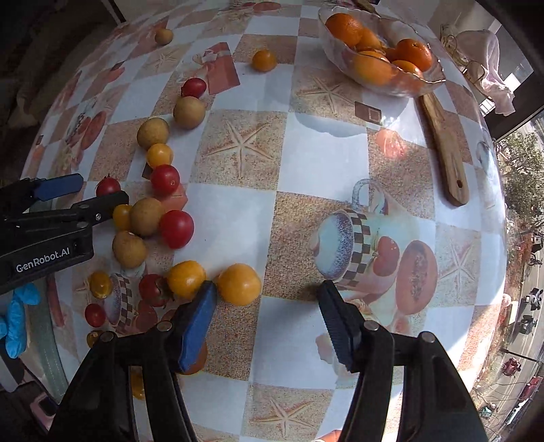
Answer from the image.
* **depth reading for the point at column 397, row 204:** 12 centimeters
* **nearer the camera, the point at column 157, row 107 or the point at column 259, row 239:** The point at column 259, row 239
* **the point at column 416, row 146 distance to camera:** 13 centimeters
* **Distance (the point at column 416, row 146, the point at column 306, row 307):** 15 centimeters
* **the point at column 257, row 150 range from camera:** 14 centimeters
* **camera-to-point at column 378, row 281 distance:** 12 centimeters
* **lens-to-point at column 306, row 307 distance:** 12 centimeters
* **Distance (the point at column 257, row 150, the point at column 397, row 204):** 10 centimeters
